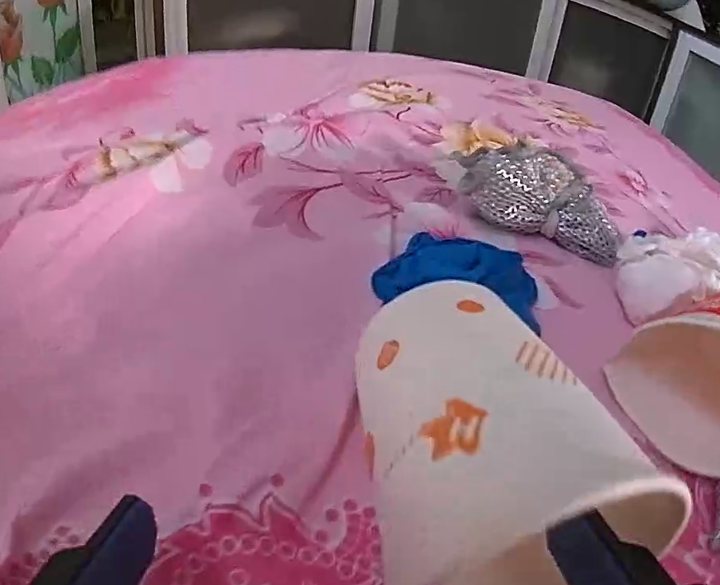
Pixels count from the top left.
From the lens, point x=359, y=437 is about 0.151 metres away.
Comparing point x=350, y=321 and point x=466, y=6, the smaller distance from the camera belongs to point x=350, y=321.
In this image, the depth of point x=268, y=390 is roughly 0.160 metres.
